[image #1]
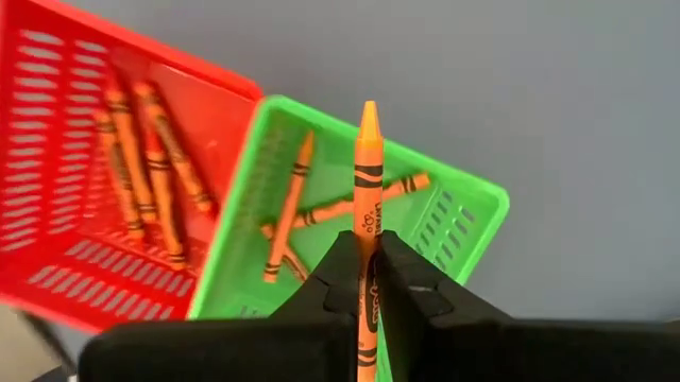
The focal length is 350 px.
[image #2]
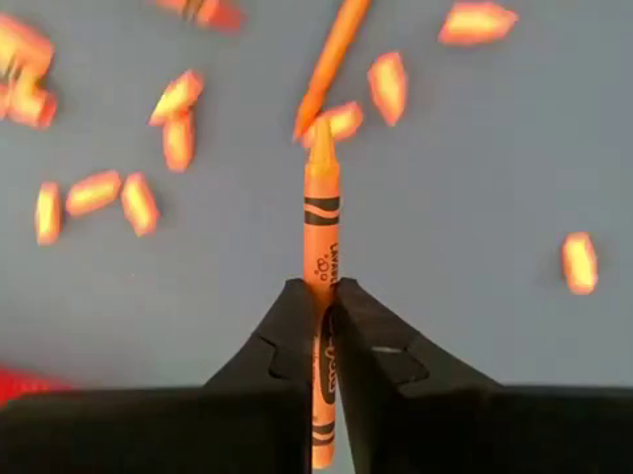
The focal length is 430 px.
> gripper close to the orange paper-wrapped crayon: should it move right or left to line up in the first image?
left
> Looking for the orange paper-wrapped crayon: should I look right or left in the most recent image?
left
